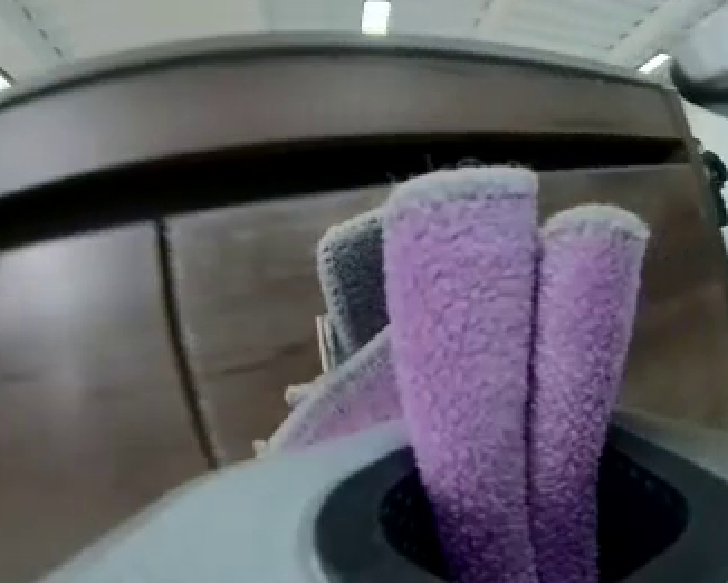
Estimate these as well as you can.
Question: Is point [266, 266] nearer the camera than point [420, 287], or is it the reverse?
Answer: Point [420, 287].

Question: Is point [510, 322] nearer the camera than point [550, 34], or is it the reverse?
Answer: Point [510, 322].

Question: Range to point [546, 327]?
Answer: About 71 mm.

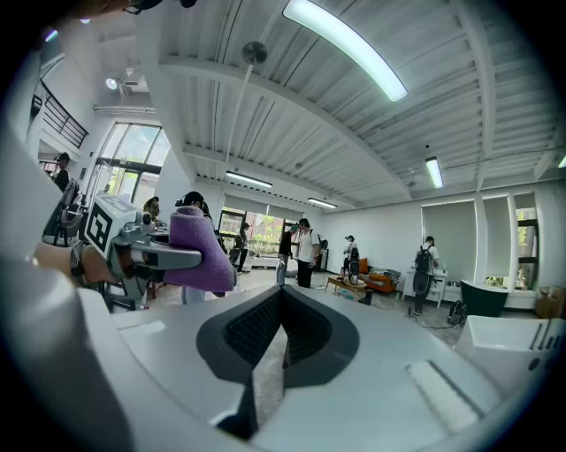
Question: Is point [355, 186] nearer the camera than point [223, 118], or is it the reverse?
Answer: Point [223, 118].

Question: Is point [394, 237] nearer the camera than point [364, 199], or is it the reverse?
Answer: Point [394, 237].

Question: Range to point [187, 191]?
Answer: About 3779 mm.

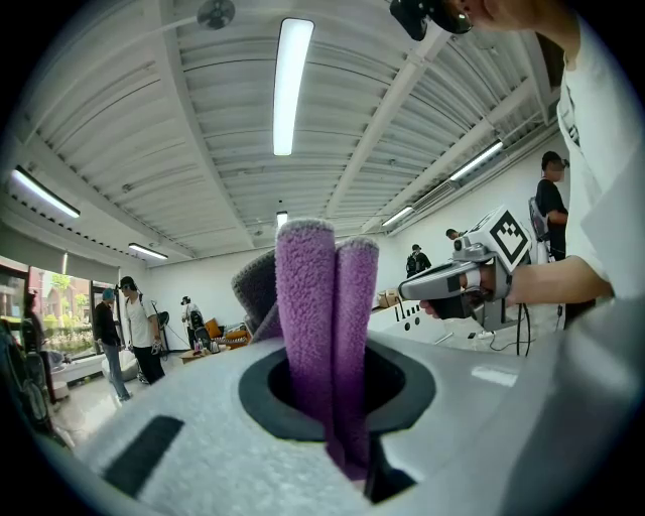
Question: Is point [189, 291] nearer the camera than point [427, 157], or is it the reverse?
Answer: Point [427, 157].

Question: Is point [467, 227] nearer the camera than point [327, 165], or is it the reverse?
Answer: Point [327, 165].

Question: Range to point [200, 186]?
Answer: About 1691 mm.

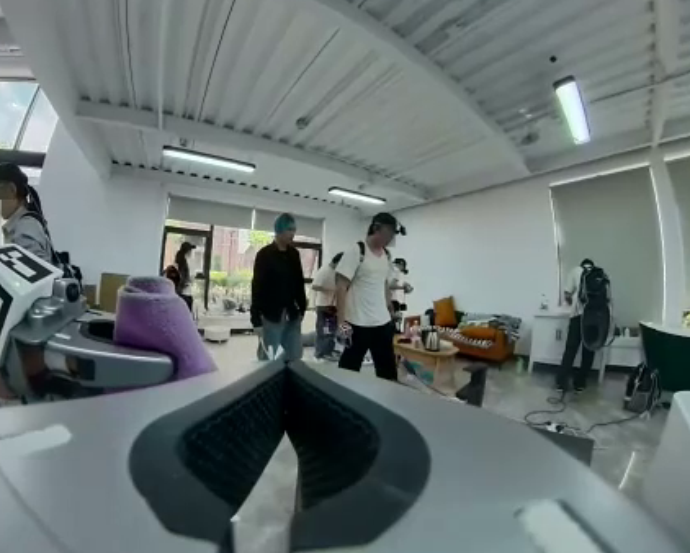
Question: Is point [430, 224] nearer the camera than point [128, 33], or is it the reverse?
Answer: Point [128, 33].

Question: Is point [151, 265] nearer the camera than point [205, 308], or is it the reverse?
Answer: Point [151, 265].

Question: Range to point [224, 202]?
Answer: About 4162 mm.

